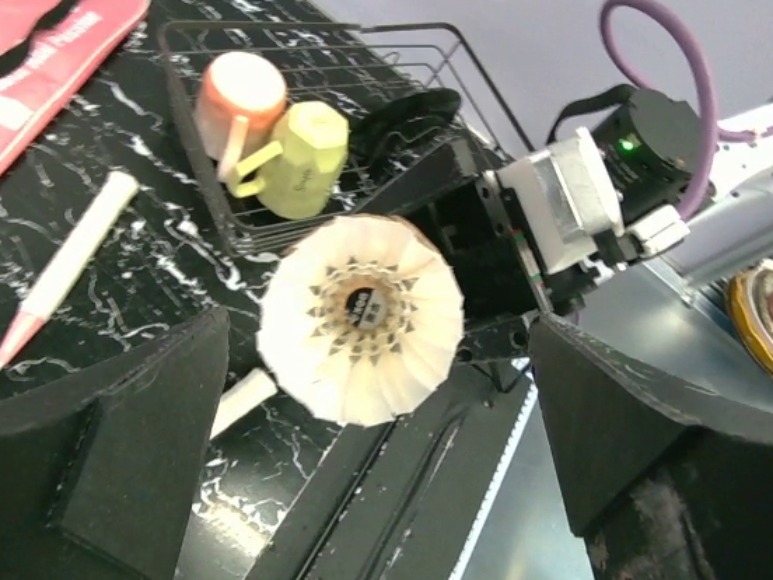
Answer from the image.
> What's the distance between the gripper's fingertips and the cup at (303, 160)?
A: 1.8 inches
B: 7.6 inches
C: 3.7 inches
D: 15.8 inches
D: 15.8 inches
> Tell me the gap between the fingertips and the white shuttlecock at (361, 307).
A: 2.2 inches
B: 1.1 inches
A: 2.2 inches
